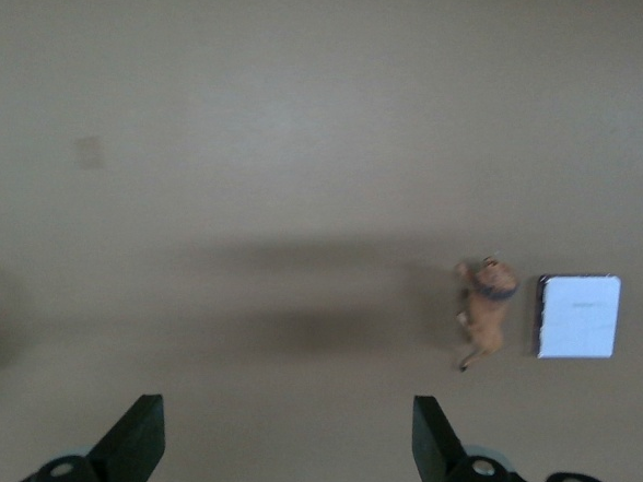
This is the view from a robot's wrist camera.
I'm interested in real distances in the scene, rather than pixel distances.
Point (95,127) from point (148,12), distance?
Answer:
4.5 in
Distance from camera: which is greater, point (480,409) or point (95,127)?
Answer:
point (480,409)
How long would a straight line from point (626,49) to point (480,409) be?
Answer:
15.0 in
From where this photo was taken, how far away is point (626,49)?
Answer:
15.8 in
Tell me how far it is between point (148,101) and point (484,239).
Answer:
13.6 in
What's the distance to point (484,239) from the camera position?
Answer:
16.6 in
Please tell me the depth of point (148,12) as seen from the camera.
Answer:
14.8 in
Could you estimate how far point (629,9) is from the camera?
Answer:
15.6 in
